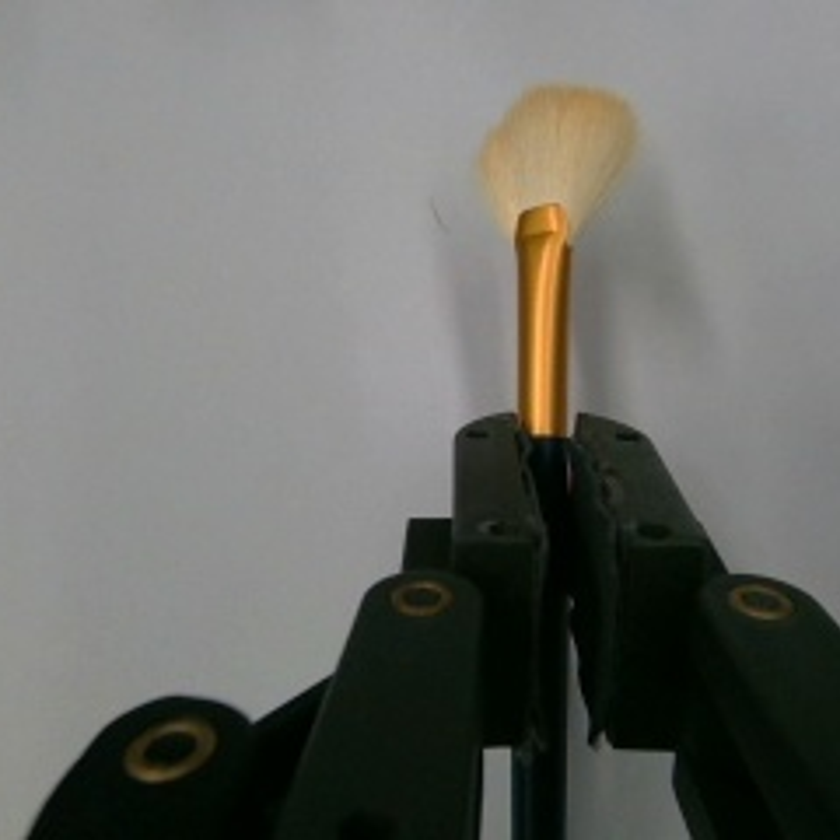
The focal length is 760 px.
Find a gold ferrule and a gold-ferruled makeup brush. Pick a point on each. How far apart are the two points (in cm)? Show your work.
Gold ferrule: at (544, 250), depth: about 9.0 cm
Gold-ferruled makeup brush: at (558, 148), depth: about 8.9 cm
Gap in the image plane: about 1.2 cm
Depth gap = 9.0 - 8.9 = 0.1 cm
Distance = sqrt(gap in the image plane^2 + depth gap^2) = sqrt(1.2^2 + 0.1^2) = 1.2 cm
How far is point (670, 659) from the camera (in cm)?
7.2
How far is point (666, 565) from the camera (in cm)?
7.0
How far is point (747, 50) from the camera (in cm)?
15.5
